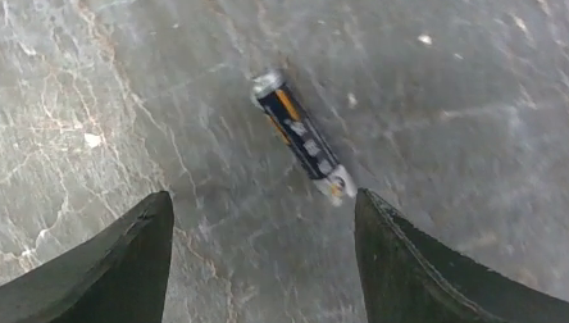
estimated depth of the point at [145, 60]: 14.8 centimeters
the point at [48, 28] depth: 14.3 centimeters
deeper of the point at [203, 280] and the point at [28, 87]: the point at [203, 280]
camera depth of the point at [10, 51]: 14.4 centimeters
